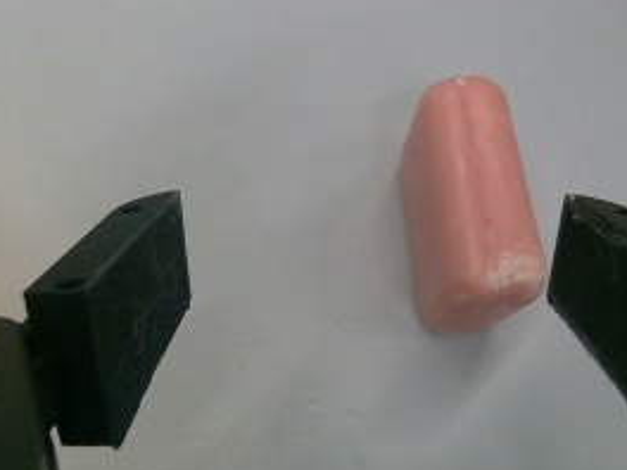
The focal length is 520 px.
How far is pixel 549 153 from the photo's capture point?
219mm

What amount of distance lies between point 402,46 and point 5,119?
6.97 inches

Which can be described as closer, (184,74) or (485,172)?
(485,172)

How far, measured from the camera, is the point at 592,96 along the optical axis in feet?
0.76

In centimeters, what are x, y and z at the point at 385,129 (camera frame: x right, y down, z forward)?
(3.2, -4.6, 22.3)

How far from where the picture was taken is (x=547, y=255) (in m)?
0.20

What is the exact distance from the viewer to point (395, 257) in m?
0.20

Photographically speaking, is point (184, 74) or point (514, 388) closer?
point (514, 388)

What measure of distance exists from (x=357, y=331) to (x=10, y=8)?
0.721ft

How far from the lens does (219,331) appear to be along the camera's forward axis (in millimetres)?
189

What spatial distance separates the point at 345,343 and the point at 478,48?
0.15 metres

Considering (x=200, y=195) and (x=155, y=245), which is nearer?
(x=155, y=245)

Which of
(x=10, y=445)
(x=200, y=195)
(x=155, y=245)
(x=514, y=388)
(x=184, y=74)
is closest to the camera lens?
(x=10, y=445)

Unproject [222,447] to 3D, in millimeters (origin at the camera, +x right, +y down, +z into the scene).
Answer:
(-31, 72, 174)

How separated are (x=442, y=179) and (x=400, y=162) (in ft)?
0.20

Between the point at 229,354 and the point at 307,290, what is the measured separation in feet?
0.12

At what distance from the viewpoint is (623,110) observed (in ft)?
0.75

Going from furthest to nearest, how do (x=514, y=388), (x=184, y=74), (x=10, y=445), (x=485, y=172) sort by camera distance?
(x=184, y=74), (x=514, y=388), (x=485, y=172), (x=10, y=445)

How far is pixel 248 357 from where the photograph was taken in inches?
7.31

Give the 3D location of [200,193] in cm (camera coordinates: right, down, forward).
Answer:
(-4.5, -1.7, 21.1)

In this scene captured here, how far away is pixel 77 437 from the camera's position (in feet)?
0.26

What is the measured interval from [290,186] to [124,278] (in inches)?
5.27

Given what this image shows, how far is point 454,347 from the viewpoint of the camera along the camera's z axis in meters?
0.19
